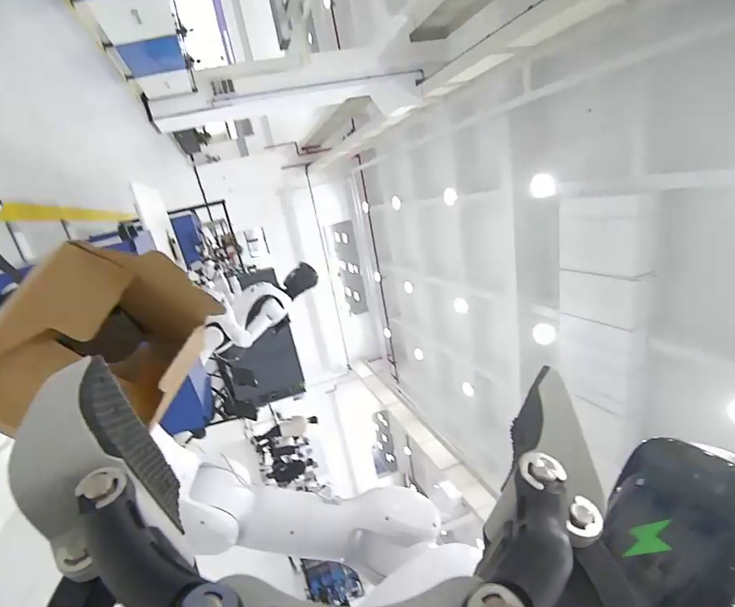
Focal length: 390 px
Q1. If I'm looking through this camera, how far away is pixel 480,384?
A1. 6.84 meters.

Q2. What depth does the camera see pixel 720,499 at?
A2. 0.35 meters.

Q3. I'd like to know which is nearer the camera: pixel 549,448 or pixel 264,11.
A3. Pixel 549,448.

Q4. how far pixel 108,92 from pixel 529,279
A4. 5.92 meters.

Q5. what is distance of pixel 376,268 to the camera
A5. 8.62 meters.

Q6. I need to know: is pixel 108,92 nearer the camera than pixel 529,279 is?
A6. Yes.

